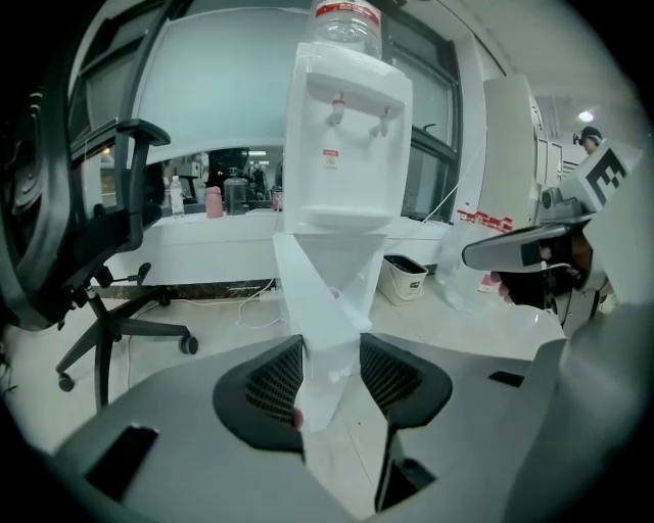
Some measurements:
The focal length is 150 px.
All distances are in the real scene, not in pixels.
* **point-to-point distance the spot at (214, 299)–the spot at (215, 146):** 84.0 cm
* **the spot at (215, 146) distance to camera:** 63.4 cm
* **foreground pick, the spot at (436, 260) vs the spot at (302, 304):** the spot at (302, 304)
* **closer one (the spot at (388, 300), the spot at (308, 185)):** the spot at (308, 185)
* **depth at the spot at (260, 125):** 66.2 cm
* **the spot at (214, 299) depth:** 62.8 cm
